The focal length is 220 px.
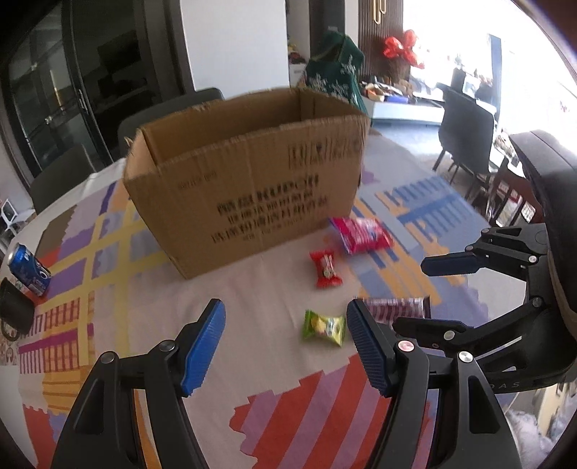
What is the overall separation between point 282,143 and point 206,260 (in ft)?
0.483

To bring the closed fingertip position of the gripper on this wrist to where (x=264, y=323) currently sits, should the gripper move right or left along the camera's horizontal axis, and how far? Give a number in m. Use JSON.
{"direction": "left", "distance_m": 0.021}

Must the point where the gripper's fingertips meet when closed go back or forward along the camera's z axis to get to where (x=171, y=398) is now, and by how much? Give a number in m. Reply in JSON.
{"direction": "back", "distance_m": 0.082}

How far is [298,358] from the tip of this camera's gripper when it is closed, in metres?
0.095

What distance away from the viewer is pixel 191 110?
8.78 inches

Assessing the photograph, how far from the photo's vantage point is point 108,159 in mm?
1089

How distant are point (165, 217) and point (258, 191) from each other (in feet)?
0.281

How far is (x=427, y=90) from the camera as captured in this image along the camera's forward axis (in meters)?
2.094

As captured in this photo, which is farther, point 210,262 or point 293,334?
point 210,262

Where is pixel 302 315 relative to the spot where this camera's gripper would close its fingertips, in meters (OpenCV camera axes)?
(0.018, 0.036, 0.088)

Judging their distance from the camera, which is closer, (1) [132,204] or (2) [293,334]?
(2) [293,334]

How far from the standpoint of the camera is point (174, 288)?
0.791 feet

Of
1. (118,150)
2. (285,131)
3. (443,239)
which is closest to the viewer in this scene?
(285,131)

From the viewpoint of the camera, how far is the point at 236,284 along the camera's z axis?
0.243m

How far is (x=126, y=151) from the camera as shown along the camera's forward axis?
51.8 centimetres

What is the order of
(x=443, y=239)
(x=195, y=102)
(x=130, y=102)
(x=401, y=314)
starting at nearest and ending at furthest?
1. (x=401, y=314)
2. (x=443, y=239)
3. (x=195, y=102)
4. (x=130, y=102)

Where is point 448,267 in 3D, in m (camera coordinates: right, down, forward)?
(0.134, 0.018, 0.146)

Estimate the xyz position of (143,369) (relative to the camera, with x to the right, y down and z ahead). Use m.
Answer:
(-0.054, 0.047, 0.061)

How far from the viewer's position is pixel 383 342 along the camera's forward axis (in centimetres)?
7.6

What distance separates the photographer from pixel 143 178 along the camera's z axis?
0.439ft

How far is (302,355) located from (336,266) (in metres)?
0.109

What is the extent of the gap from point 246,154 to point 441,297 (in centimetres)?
26.2

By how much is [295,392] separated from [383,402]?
8.6 centimetres

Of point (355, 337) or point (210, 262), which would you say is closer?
point (355, 337)

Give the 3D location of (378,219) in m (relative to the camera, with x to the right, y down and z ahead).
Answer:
(0.132, -0.037, 0.296)

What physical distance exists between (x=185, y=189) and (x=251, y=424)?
21.2 centimetres

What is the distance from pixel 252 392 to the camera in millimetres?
171
